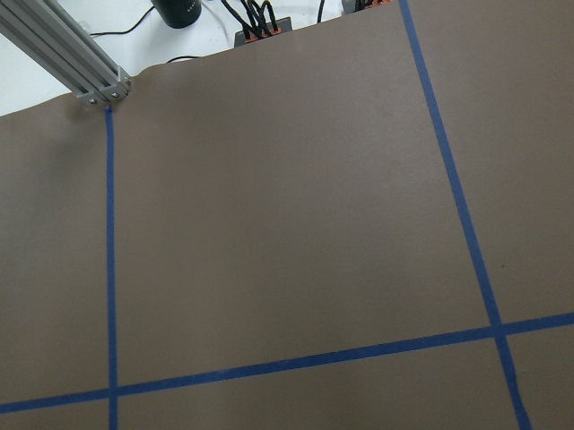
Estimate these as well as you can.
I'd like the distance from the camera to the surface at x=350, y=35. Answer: 20.1 in.
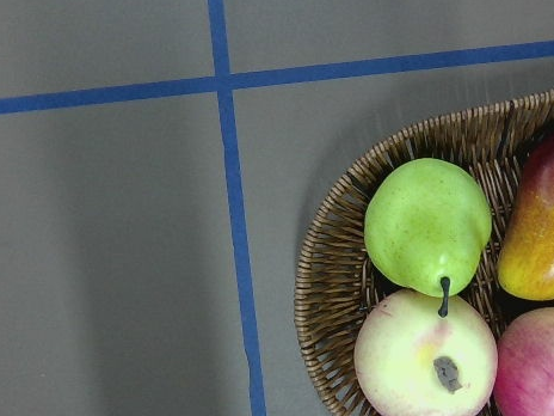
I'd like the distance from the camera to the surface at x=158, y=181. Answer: 14.8 in.
